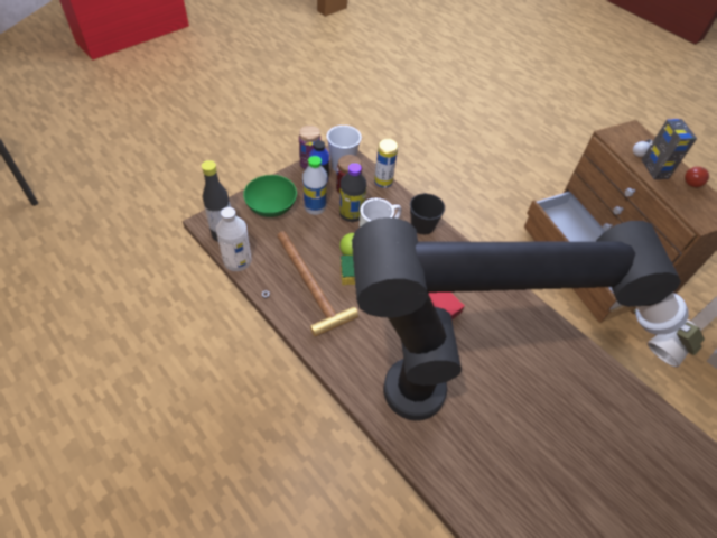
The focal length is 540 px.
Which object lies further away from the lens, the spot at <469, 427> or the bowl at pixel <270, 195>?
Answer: the bowl at pixel <270, 195>
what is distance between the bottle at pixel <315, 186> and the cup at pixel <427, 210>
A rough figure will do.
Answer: ~0.3 m
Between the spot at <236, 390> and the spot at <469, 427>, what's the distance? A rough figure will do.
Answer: ~0.9 m
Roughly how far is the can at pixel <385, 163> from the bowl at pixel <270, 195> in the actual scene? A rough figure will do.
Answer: ~0.3 m
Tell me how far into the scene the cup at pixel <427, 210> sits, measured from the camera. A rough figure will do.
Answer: ~1.4 m
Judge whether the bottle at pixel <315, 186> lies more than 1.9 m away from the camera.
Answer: no
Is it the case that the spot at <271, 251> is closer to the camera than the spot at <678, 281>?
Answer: no
